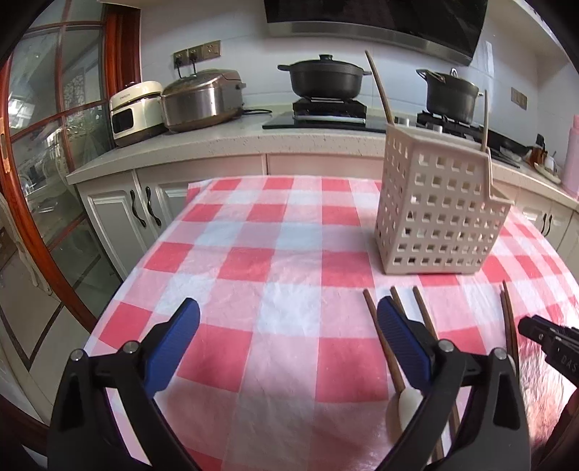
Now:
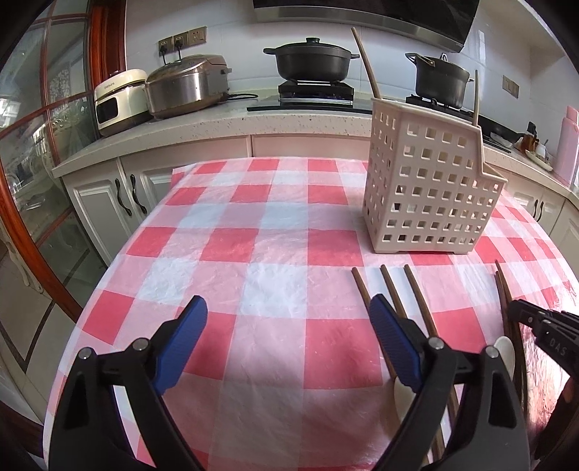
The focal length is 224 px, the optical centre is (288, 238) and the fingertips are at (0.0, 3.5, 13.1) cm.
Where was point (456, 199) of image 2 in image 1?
[464, 223]
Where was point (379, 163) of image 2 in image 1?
[392, 189]
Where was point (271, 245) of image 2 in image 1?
[287, 265]
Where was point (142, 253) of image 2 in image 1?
[160, 268]
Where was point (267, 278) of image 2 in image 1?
[283, 297]
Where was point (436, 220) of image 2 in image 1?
[444, 244]
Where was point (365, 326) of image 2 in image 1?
[374, 344]
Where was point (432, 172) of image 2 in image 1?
[441, 198]
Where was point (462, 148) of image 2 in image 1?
[470, 175]
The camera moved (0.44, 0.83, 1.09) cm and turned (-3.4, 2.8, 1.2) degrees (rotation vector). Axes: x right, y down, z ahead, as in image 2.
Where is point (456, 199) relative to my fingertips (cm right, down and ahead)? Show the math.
In image 1: (464, 223)
Lens distortion: too large to triangulate
Estimated depth ≈ 17.1 cm
Right of the camera ≈ 16.4 cm
Down from the camera ≈ -3.8 cm
From the fingertips = (right, down, depth) - fingertips = (16.4, -3.8, 17.1) - (0.0, 3.5, 13.1) = (16.4, -7.3, 4.0) cm
Is that point where the fingertips would close? no
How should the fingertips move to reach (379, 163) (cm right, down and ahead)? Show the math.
In image 1: (392, 189)
Lens distortion: too large to triangulate
Estimated depth ≈ 19.6 cm
Right of the camera ≈ 8.8 cm
Down from the camera ≈ -7.3 cm
From the fingertips = (right, down, depth) - fingertips = (8.8, -7.3, 19.6) - (0.0, 3.5, 13.1) = (8.8, -10.8, 6.5) cm
Is that point where the fingertips would close? no
